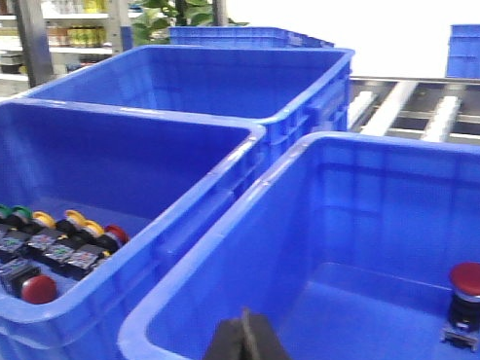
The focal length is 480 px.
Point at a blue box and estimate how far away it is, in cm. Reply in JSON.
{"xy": [157, 174], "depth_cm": 62.3}
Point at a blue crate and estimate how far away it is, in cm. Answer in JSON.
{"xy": [274, 91], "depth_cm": 84.1}
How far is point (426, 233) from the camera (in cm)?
48.4
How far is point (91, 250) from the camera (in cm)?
59.1
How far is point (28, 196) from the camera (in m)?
0.751
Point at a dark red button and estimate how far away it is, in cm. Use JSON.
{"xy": [471, 277], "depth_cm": 41.1}
